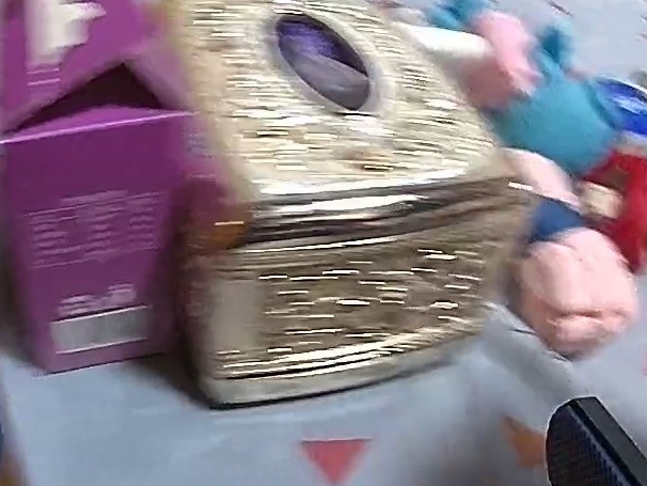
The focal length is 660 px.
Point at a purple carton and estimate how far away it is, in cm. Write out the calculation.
Position in the image: (91, 103)
Edge pixels: (1, 161), (187, 154)
Span in the image = √((187 - 1)² + (161 - 154)²) = 186 px
True span ≈ 6.0 cm
Depth = focal length × true span / span in the image = 660 × 6.0 / 186 = 21.3 cm
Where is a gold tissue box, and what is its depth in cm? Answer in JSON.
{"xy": [358, 233], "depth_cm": 21.2}
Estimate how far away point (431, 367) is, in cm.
28.5
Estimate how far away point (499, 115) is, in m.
0.386
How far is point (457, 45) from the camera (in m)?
0.390
